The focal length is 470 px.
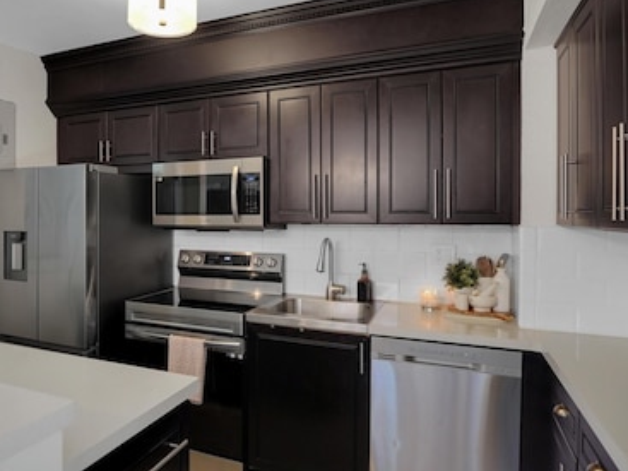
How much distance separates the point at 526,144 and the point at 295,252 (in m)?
1.40

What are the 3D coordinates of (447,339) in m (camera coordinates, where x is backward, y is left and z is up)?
(-2.26, -0.57, -0.46)

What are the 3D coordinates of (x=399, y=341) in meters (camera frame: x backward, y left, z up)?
(-2.32, -0.37, -0.49)

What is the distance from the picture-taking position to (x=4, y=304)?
2.71m

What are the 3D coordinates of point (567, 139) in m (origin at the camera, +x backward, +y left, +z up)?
(-2.13, -1.00, 0.40)

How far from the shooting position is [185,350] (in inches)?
101

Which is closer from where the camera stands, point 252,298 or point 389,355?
point 389,355

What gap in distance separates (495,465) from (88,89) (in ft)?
10.3

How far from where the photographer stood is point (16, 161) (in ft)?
9.37

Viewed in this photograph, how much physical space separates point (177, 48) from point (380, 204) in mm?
1570

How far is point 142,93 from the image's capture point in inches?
114

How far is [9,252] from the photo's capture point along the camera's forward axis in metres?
2.70

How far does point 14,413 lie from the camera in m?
0.69

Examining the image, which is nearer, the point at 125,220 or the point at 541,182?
the point at 541,182

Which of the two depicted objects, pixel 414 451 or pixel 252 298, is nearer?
pixel 414 451

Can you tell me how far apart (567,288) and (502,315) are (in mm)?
346

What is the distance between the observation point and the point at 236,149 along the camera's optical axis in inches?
110

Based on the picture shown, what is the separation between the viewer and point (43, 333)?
2636mm

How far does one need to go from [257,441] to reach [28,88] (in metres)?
2.73

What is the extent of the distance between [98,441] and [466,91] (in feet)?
7.42

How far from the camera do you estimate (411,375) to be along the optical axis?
2.32m
